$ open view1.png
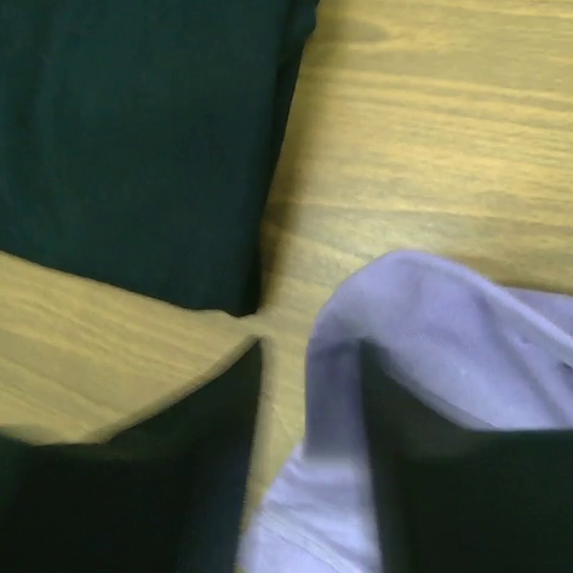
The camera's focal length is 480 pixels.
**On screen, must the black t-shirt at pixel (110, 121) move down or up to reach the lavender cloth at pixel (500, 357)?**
down

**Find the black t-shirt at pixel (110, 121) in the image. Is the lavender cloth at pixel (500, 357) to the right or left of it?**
right

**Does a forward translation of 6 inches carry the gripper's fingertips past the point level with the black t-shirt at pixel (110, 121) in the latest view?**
yes

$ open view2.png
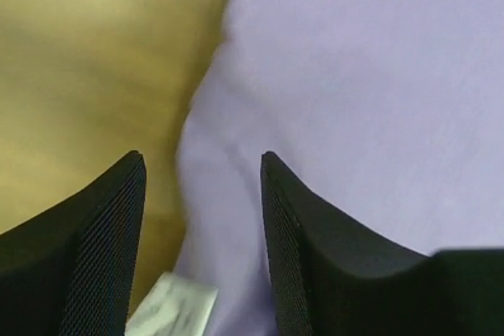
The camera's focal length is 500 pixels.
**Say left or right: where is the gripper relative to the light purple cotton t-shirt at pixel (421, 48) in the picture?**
left

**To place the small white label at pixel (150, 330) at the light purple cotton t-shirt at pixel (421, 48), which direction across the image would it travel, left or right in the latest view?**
right

